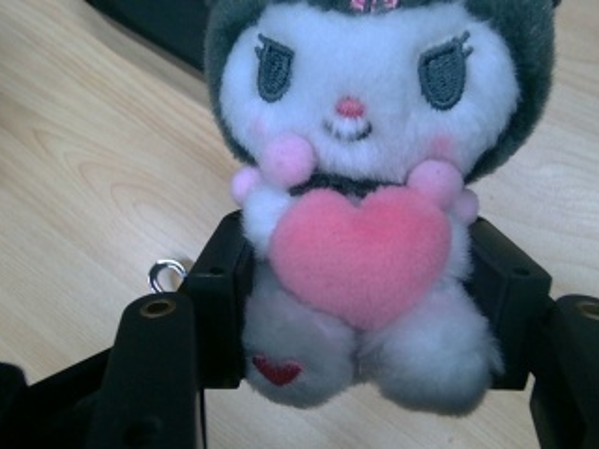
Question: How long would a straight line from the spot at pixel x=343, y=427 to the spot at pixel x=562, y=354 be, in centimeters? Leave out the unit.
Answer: 20

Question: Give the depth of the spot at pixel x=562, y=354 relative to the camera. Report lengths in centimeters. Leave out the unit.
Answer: 6

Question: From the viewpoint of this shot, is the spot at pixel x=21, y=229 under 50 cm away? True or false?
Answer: True.

